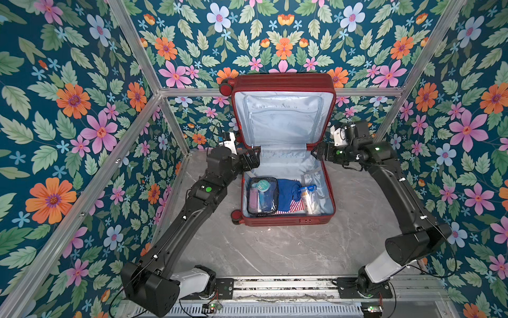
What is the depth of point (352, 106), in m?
1.03
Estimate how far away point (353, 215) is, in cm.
95.0
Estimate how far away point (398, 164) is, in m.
0.50
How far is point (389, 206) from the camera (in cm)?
49.9
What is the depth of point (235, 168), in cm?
61.0
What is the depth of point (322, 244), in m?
0.87
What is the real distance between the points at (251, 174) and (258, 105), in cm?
35.9
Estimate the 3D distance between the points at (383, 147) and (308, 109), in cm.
40.6
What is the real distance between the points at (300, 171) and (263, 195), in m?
0.29
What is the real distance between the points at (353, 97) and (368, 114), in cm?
14.3
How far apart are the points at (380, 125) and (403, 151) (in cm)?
21.8
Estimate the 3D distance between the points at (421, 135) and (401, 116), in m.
0.18
